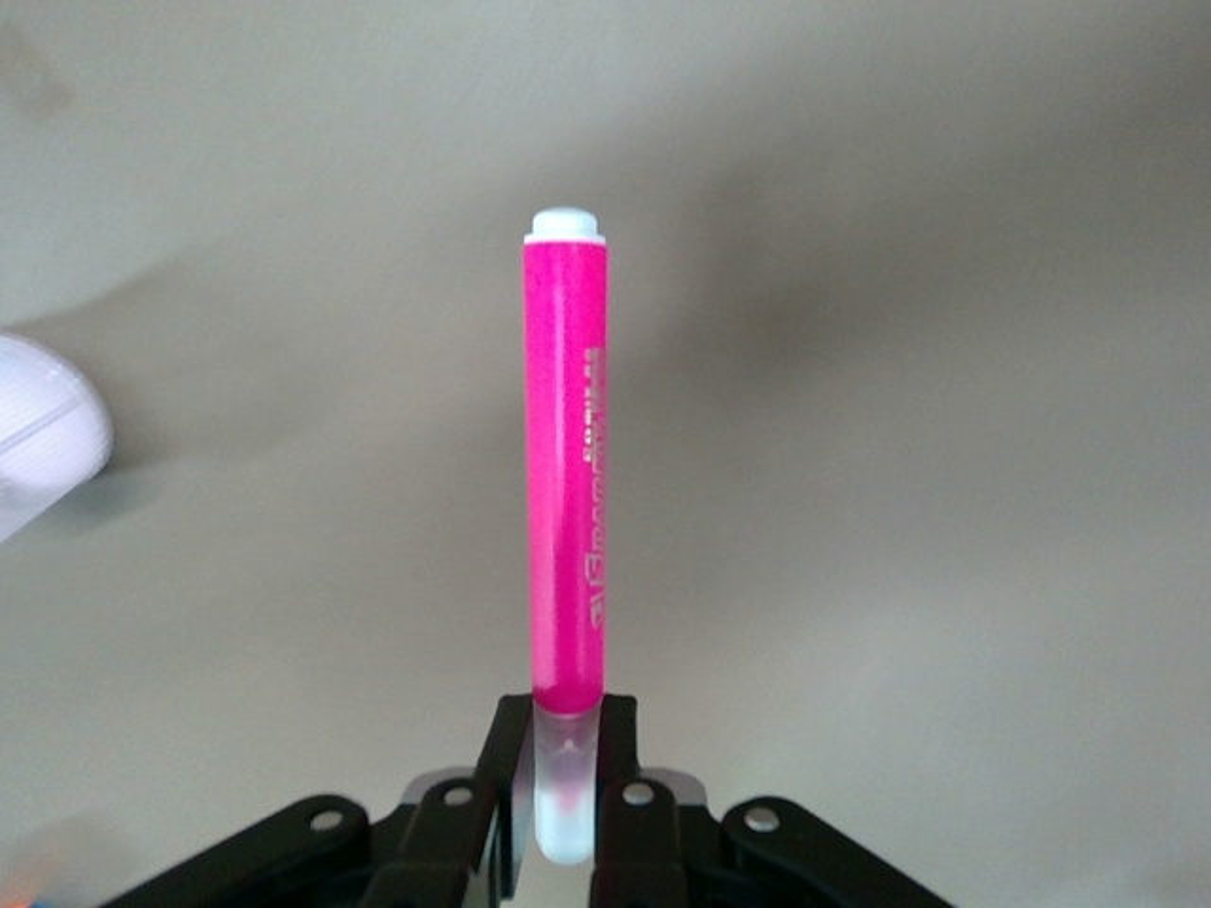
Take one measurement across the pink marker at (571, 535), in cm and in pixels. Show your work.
Physical size ≈ 1.4 cm
Edge pixels: (530, 535), (604, 535)
Size in pixels = 604 − 530 = 74 px
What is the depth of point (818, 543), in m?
0.365
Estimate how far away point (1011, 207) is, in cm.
28.2
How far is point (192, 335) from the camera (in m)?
0.326
